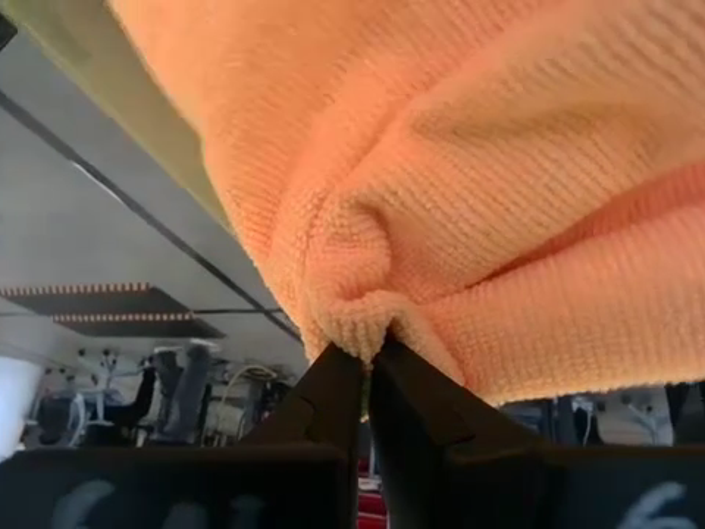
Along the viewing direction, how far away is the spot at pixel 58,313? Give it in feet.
10.9 feet
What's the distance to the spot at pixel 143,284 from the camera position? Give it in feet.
8.9 feet
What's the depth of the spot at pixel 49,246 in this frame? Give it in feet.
7.8 feet
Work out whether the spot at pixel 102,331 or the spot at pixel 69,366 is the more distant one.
The spot at pixel 69,366
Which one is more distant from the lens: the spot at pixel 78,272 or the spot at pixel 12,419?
The spot at pixel 12,419
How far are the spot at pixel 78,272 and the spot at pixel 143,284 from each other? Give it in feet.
1.2 feet
